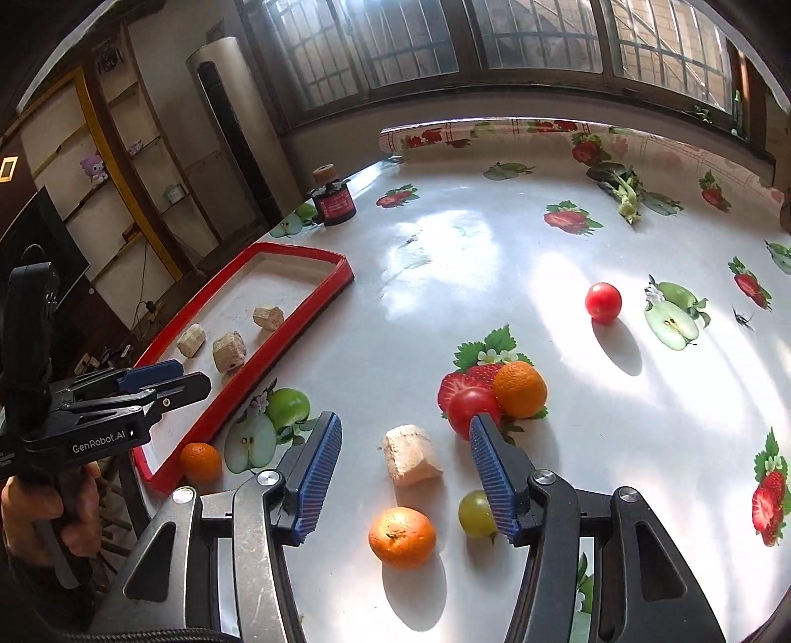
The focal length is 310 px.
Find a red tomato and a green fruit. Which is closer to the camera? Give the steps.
Red tomato: at (468, 402), depth ≈ 16.9 cm
Green fruit: at (289, 405), depth ≈ 23.3 cm
Comparison: 16.9 < 23.3
Closer: red tomato
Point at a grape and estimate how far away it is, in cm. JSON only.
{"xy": [476, 519], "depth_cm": 13.1}
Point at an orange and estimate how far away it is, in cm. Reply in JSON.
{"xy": [402, 536], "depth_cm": 12.6}
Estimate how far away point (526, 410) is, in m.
0.165
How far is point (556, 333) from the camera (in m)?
0.214
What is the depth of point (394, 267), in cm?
32.0
